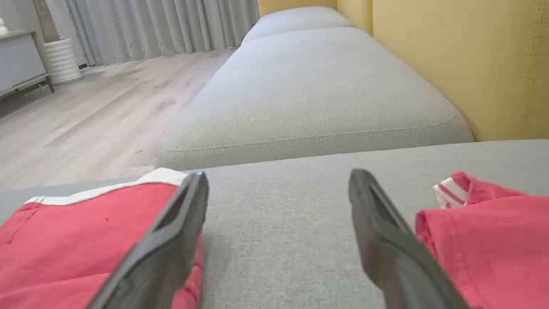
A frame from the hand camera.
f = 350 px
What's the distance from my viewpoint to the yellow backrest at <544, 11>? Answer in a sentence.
The z-distance from the camera to the yellow backrest at <544, 11> is 0.45 m.
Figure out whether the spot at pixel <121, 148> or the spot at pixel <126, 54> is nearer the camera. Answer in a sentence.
Comparing how far the spot at pixel <126, 54> and the spot at pixel <121, 148> are from the camera, the nearer is the spot at pixel <121, 148>.
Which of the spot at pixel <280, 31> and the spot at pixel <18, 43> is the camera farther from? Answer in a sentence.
Between the spot at pixel <18, 43> and the spot at pixel <280, 31>, the one that lies farther from the camera is the spot at pixel <18, 43>.
